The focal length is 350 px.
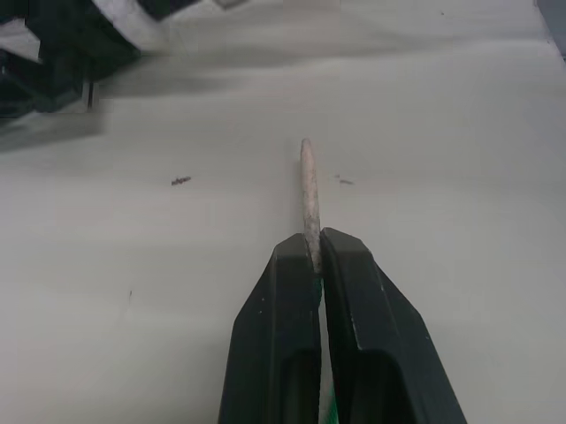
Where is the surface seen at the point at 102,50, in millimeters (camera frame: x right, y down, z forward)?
(-81, -72, 155)

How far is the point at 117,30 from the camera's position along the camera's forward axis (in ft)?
0.488

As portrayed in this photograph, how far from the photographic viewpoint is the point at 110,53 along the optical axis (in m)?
0.158

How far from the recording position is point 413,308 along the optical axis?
0.222 ft

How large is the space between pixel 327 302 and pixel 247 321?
0.067 feet

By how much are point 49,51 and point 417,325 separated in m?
0.172

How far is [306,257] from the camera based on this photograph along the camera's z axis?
78mm

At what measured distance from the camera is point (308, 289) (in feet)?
0.224

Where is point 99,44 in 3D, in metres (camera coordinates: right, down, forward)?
(-0.081, -0.073, 0.151)

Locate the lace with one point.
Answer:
[309, 189]

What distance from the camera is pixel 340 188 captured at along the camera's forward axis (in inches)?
5.10

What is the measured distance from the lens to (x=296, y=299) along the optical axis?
0.215 ft

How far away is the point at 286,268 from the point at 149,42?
0.131 meters

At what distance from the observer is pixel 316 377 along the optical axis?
0.199 ft
